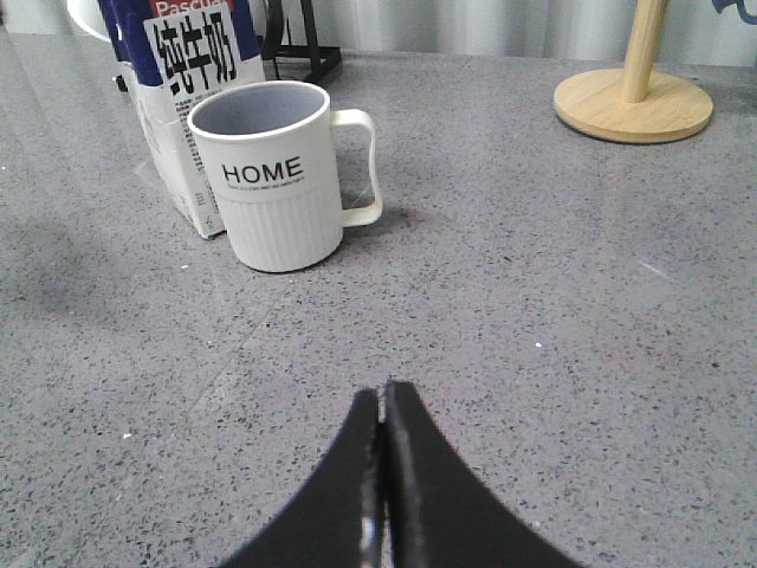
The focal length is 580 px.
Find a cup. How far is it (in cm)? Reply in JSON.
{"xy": [264, 141], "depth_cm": 29.6}
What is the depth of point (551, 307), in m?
0.317
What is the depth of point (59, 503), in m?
0.249
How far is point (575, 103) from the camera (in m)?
0.486
